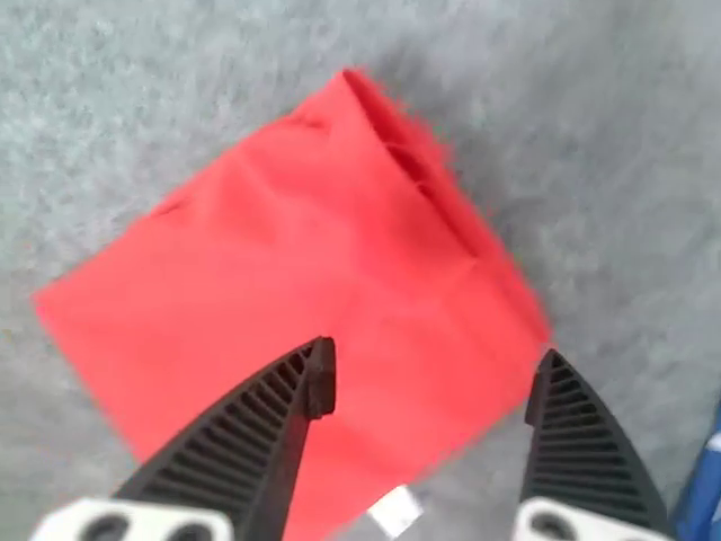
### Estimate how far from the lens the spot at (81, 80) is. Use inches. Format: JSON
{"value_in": 8.3}

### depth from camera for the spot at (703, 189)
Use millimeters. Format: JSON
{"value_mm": 208}

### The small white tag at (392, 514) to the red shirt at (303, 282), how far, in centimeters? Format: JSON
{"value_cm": 10.9}

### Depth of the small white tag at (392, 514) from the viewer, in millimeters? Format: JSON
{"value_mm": 222}

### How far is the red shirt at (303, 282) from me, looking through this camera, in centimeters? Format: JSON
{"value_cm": 20.7}

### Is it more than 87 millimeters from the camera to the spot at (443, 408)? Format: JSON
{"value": true}

